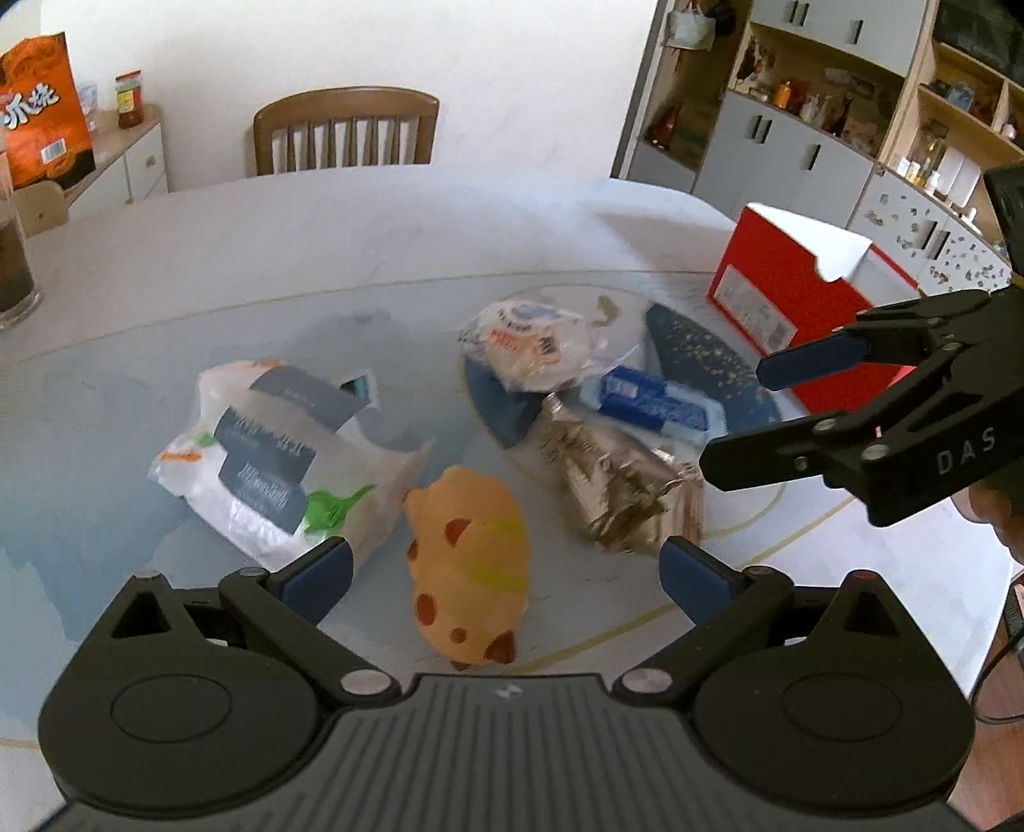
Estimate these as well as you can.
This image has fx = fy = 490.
**Locate an orange plush toy and estimate the distance from the camera (cm).**
(471, 564), 17.1 cm

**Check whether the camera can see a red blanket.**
No

